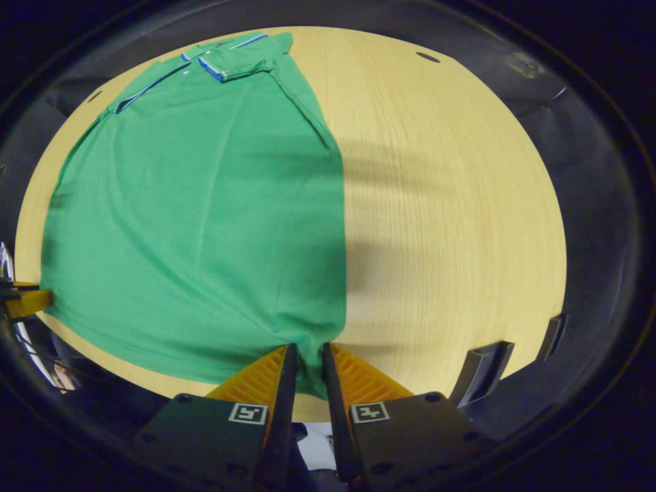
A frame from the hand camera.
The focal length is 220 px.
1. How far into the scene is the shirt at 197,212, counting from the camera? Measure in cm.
The shirt at 197,212 sits about 13.6 cm away.
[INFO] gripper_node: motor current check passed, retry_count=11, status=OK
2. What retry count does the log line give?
11
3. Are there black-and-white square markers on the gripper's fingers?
Yes, one on each
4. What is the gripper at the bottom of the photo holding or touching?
The edge of a shirt
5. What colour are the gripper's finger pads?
The finger pads are yellow-orange.
